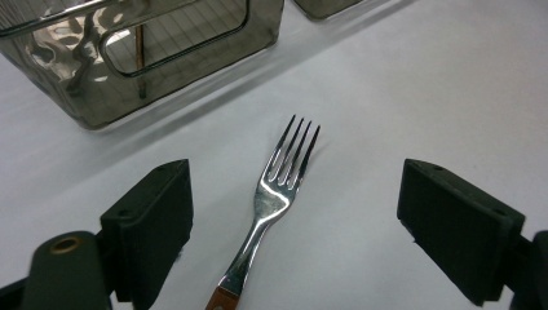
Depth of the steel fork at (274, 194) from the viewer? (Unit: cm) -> ~16.9 centimetres.
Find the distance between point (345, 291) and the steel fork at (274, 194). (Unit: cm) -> ~6.6 centimetres.
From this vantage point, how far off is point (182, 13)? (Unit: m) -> ~0.217 metres.
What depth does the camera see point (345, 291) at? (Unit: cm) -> ~15.2 centimetres.
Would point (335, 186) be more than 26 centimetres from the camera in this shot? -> Nope.
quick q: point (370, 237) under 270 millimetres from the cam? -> Yep.
